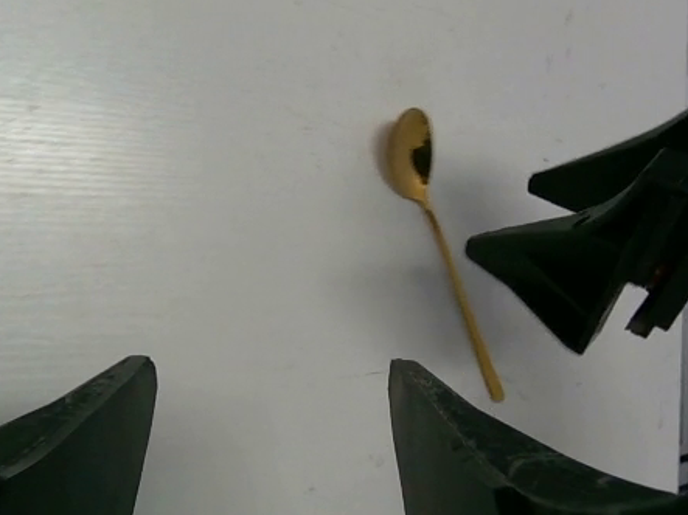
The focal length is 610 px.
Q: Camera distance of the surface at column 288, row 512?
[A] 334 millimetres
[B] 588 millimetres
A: A
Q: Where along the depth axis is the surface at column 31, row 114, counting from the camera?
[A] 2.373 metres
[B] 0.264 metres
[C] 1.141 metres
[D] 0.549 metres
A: B
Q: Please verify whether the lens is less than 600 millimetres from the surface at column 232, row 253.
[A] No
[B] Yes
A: B
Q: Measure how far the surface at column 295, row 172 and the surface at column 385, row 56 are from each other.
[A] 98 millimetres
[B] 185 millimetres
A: A
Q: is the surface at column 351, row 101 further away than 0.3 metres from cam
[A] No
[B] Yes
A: B
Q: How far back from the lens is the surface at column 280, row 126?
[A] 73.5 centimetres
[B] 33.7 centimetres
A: B
